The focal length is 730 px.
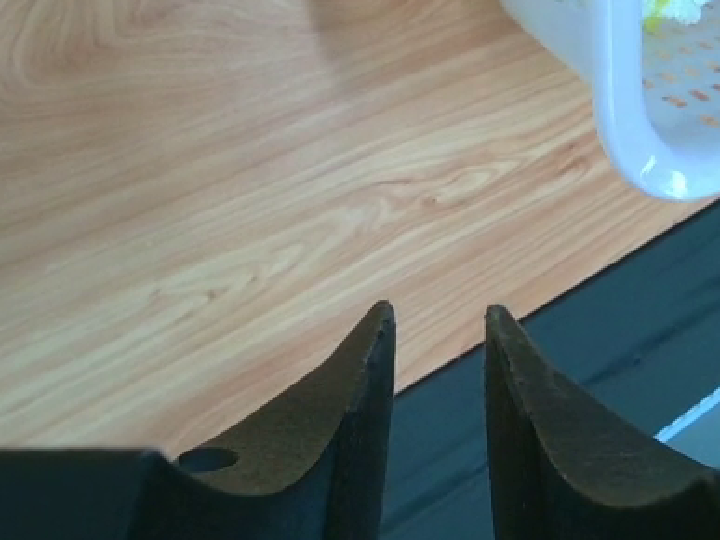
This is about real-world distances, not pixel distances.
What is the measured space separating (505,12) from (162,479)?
0.833 ft

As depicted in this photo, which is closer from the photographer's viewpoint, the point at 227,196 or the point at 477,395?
the point at 227,196

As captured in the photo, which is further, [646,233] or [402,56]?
[646,233]

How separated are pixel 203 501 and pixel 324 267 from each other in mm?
228

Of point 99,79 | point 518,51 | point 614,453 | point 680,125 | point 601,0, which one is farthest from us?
point 518,51

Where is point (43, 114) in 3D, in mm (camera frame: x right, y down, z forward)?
(-89, -44, 213)

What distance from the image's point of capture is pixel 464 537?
0.353 m

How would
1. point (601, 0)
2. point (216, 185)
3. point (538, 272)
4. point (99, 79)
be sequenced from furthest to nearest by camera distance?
point (538, 272) → point (216, 185) → point (99, 79) → point (601, 0)

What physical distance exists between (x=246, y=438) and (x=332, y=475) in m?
0.017

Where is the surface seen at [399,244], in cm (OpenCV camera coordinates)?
(1.5, -1.0, 27.9)

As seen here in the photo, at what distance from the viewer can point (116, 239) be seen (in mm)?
235

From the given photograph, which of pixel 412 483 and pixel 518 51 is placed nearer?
pixel 518 51

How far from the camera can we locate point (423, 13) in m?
0.246

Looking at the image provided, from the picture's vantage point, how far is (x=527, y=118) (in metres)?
0.282

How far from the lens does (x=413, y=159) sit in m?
0.268

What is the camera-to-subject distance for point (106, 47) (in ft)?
0.695

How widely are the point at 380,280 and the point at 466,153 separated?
5.9 cm

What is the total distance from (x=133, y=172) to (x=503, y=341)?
15.1 cm

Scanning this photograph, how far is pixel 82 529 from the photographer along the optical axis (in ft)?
0.110

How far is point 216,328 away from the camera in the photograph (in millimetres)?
261

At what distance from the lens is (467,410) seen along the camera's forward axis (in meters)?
0.326

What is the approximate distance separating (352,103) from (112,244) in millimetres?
90

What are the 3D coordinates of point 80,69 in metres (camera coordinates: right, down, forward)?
(-0.079, -0.057, 0.212)
